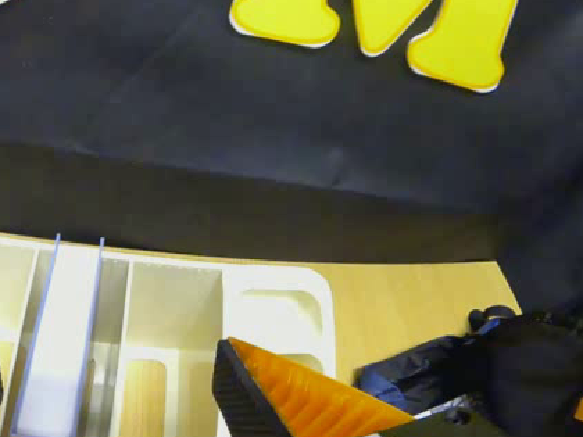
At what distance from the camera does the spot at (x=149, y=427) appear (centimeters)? 38.7 centimeters
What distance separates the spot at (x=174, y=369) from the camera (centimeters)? 44.4 centimeters
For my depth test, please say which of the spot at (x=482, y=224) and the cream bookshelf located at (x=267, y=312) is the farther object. the spot at (x=482, y=224)
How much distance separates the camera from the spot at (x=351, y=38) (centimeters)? 39.7 centimeters
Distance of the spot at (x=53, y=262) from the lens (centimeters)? 24.2 centimeters
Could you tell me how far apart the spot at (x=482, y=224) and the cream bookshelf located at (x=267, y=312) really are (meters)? 0.477 meters
